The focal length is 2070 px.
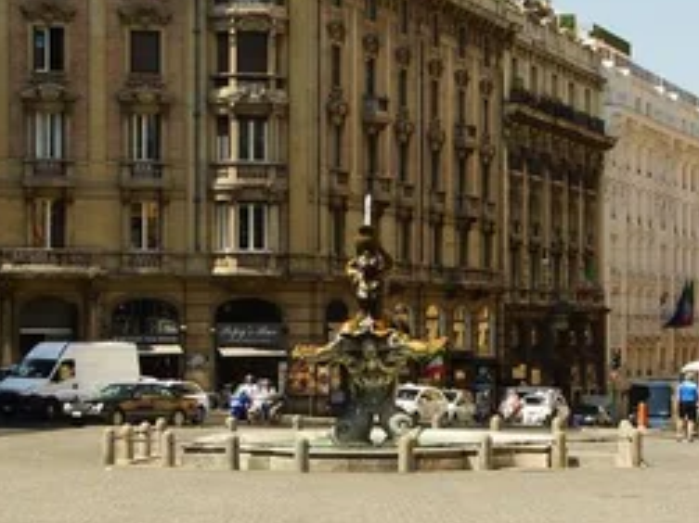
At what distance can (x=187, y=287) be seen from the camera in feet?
263

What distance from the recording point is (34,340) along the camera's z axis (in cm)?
7990

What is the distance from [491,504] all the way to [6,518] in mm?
6624

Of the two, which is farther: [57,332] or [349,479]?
[57,332]

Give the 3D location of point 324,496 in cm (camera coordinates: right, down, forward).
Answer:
(-35, 324, 2859)

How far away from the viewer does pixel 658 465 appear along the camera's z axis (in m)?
39.6

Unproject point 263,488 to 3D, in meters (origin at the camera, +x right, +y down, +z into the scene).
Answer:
(-1.27, 3.33, 30.47)

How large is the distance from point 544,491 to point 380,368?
9.78 meters

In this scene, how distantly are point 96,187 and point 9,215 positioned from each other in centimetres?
343

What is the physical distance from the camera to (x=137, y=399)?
60067 mm

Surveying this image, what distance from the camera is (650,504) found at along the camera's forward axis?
2720cm

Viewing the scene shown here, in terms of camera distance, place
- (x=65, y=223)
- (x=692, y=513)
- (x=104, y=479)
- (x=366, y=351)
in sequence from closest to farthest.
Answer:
1. (x=692, y=513)
2. (x=104, y=479)
3. (x=366, y=351)
4. (x=65, y=223)

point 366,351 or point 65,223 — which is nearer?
point 366,351

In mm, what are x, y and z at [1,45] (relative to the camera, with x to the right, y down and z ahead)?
(-13202, -8185, 78896)

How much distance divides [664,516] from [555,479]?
28.9 ft

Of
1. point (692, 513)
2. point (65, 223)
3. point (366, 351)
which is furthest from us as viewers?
point (65, 223)

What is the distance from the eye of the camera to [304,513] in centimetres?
2511

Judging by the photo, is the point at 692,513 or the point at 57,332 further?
the point at 57,332

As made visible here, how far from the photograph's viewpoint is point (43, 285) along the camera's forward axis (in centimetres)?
7928

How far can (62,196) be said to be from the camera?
7947 centimetres

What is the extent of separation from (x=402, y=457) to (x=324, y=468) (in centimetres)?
150

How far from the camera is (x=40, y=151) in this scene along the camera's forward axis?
260 ft

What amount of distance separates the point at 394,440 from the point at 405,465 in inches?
156
